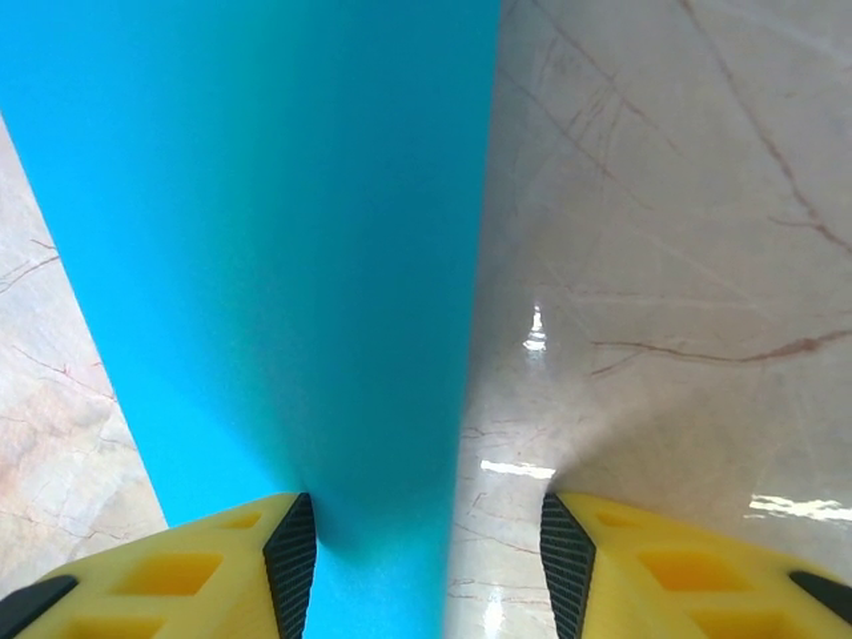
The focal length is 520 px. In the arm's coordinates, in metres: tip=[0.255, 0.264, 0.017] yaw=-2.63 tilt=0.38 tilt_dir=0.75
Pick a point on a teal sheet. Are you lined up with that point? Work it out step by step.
Teal sheet: at (256, 172)
Going straight down, the gripper lands at: (440, 491)
Gap right in the picture: about -0.029 m
Gap up in the picture: about 0.057 m
Picture right, in the arm's axes = (cos(yaw), sin(yaw)) = (cos(-2.63), sin(-2.63)) = (-0.872, -0.490)
Picture up, in the arm's axes = (-sin(yaw), cos(yaw)) = (0.490, -0.872)
Move = gap right * picture right + gap up * picture up = -0.029 * (-0.872, -0.490) + 0.057 * (0.490, -0.872) = (0.053, -0.035) m
Goal = tip + move = (0.255, 0.264) + (0.053, -0.035) = (0.308, 0.229) m
Distance to move = sqrt(0.053^2 + (-0.035)^2) = 0.064 m
Lined up (within 0.02 m)? 0.064 >= 0.02, so no
